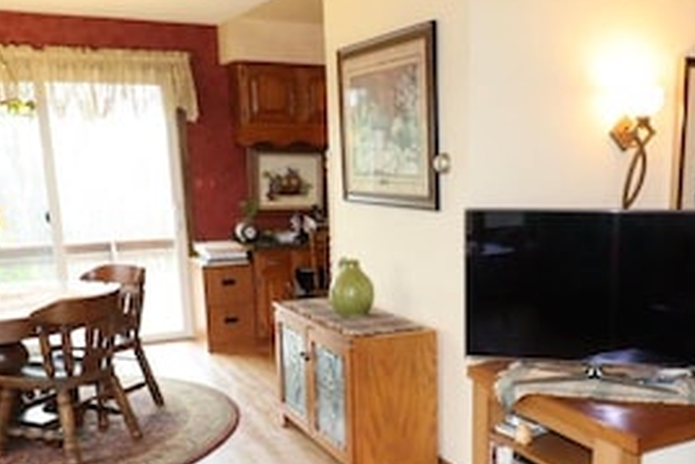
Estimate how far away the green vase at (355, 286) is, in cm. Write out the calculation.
Edge pixels: (351, 258), (351, 317)
Real span ≈ 28.8 cm
Apparent span = 317 - 258 = 59 px
Focal length ≈ 780 px
Depth = focal length · real span / apparent span = 780 · 28.8 / 59 = 380.7 cm
